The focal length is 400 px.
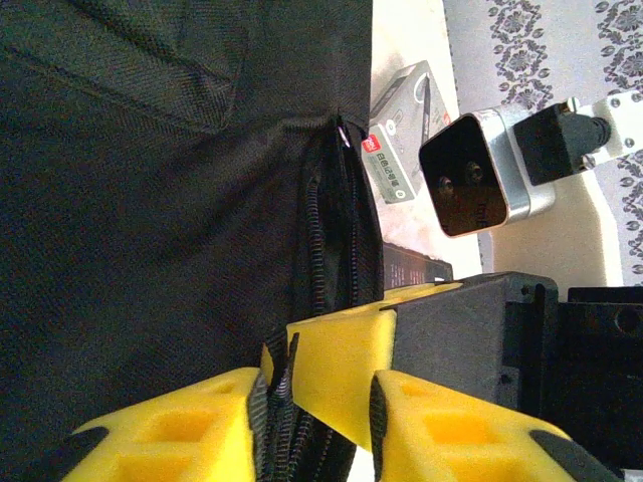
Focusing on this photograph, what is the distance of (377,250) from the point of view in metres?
0.174

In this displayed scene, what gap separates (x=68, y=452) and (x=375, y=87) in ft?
1.361

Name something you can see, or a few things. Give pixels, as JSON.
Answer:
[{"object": "zip fabric", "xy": [327, 252]}]

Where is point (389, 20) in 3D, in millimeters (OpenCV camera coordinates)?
(85, -256, 449)

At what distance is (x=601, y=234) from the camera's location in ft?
0.406

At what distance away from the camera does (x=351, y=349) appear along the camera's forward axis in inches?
3.96

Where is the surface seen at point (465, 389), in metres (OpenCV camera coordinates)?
(0.039, 0.038, 0.102)

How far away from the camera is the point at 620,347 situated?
0.103m

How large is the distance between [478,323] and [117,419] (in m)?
0.087

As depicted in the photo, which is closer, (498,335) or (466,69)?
(498,335)

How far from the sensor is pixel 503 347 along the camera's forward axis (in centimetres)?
11.1

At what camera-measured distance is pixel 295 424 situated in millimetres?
123

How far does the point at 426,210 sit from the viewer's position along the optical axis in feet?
1.533

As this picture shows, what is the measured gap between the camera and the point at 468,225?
152 millimetres

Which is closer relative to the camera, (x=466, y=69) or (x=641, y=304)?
(x=641, y=304)

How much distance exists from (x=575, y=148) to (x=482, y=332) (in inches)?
2.71

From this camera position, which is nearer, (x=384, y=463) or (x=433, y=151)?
(x=384, y=463)

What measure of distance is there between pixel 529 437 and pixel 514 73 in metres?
0.675
